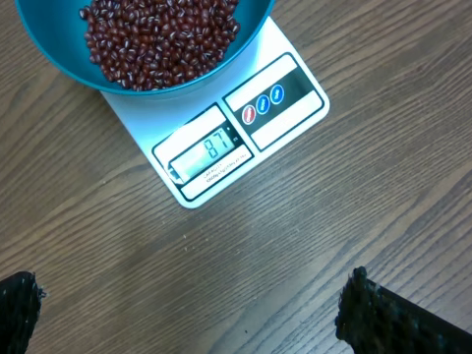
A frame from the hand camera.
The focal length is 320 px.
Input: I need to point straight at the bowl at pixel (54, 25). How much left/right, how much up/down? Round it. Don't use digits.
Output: left by four inches; up by three inches
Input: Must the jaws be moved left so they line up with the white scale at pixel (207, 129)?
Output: no
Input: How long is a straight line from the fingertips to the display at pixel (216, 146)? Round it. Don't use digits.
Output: seven inches
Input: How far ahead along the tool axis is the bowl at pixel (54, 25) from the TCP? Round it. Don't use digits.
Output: seven inches
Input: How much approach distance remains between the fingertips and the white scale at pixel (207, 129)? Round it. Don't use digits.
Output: seven inches
